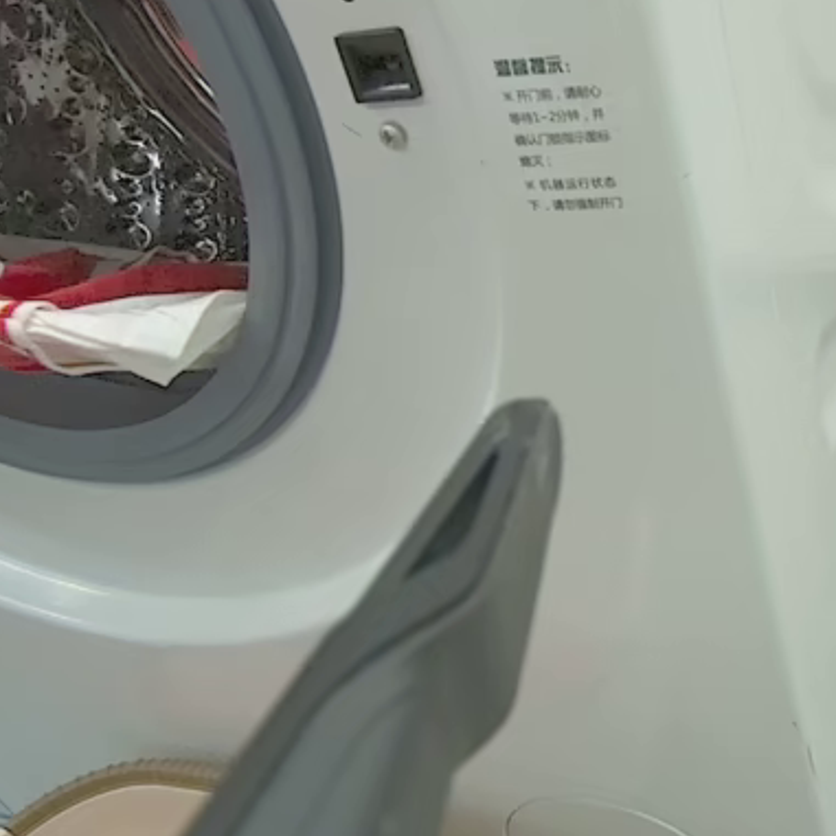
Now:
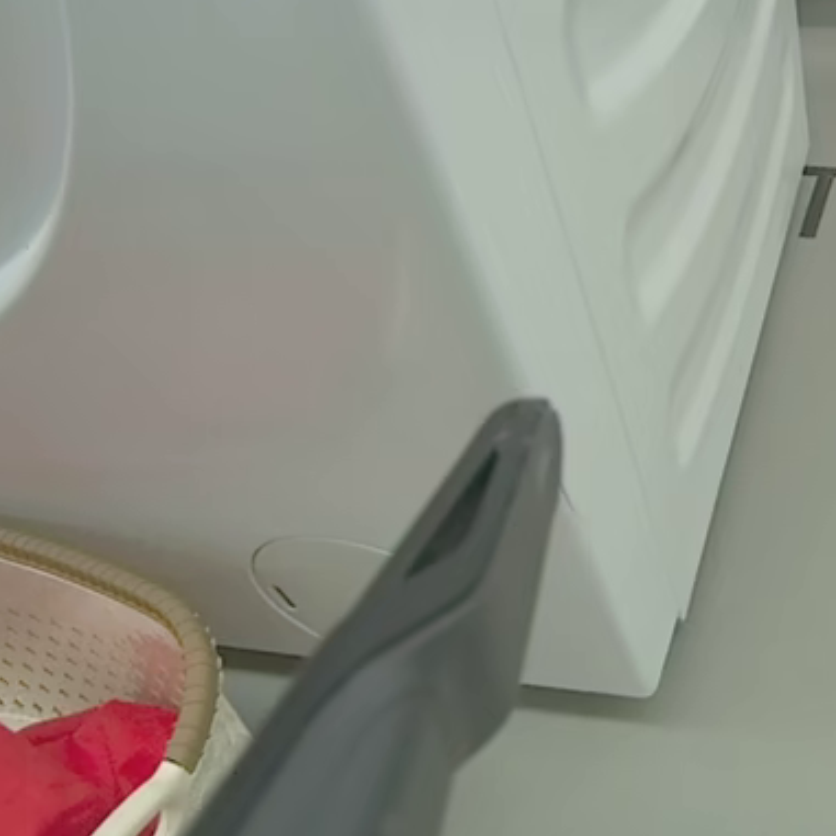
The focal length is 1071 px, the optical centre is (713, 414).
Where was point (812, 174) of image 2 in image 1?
out of view
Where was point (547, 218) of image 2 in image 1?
[807, 533]
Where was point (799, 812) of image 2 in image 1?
out of view
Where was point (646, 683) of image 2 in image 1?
out of view
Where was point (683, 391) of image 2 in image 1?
out of view
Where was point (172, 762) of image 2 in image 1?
out of view
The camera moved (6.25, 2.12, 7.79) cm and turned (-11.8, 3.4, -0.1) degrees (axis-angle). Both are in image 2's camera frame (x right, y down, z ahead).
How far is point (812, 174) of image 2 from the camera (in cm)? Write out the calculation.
Same point in image 1: out of view, so can't triangulate
Depth ≈ 76.0 cm
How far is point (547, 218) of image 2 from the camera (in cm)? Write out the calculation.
Same point in image 1: (807, 533)
Lens distortion: small
With the camera's turn undone = (807, 533) rotated by (11.8, -3.4, 0.1) degrees = (743, 312)
Disparity in x = 743 − 547 = 196 px
Pixels from centre = 743 − 713 = 30 px
Depth = (focal length × move right − pixels from centre × move ahead) ÷ disparity = (1071 × 6.25 − 30 × 7.79) ÷ 196 = (6693.75 − 233.7) ÷ 196 = 6460.05 ÷ 196 = 33.0 cm
